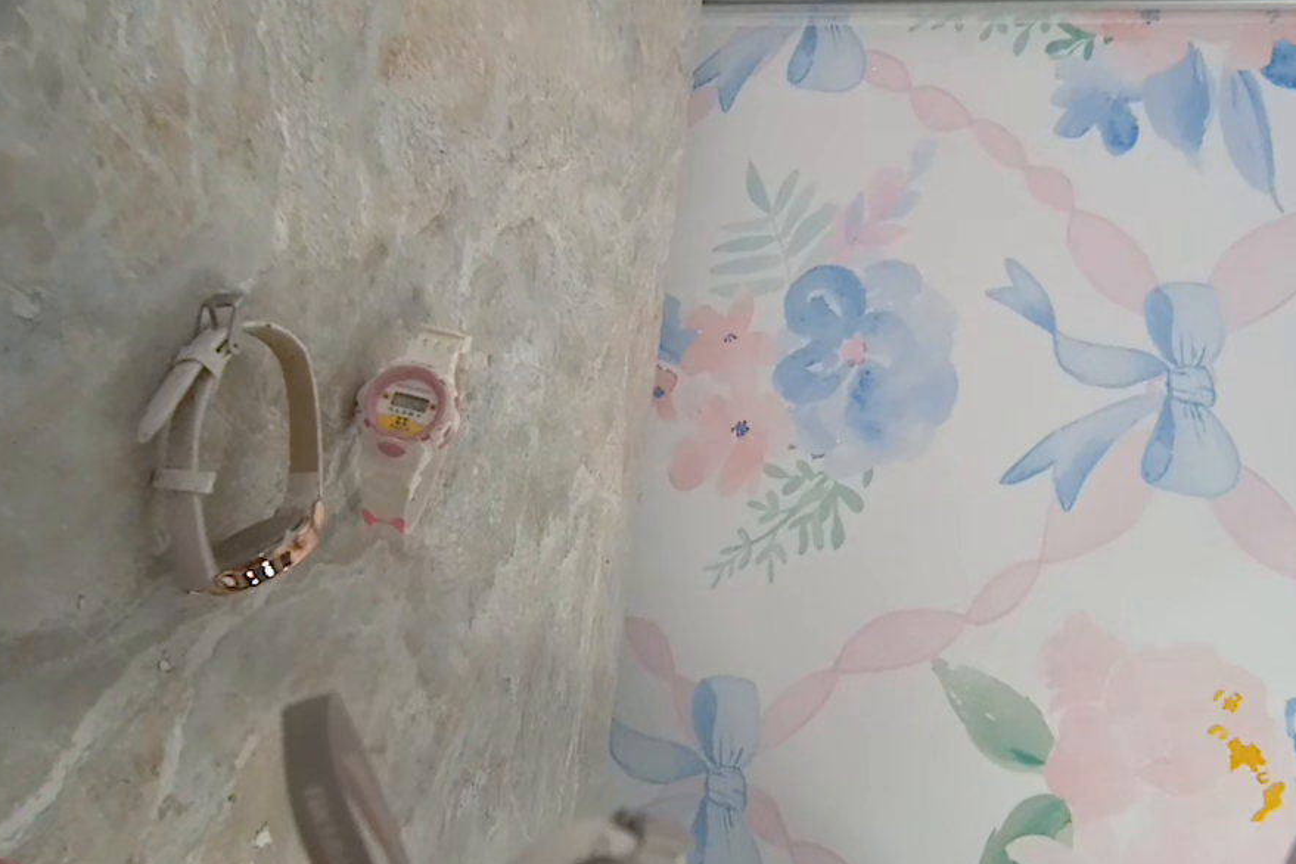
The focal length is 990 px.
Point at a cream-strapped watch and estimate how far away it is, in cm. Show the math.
Location: (221, 565)
Edge pixels: (200, 313), (272, 579)
Size in the image = √((272 − 200)² + (579 − 313)²) = 276 px
True size ≈ 6.5 cm
Depth = focal length × true size ÷ size in the image = 990 × 6.5 ÷ 276 = 23.3 cm
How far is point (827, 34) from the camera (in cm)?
75.1
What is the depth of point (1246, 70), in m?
0.696
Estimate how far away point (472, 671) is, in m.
0.431
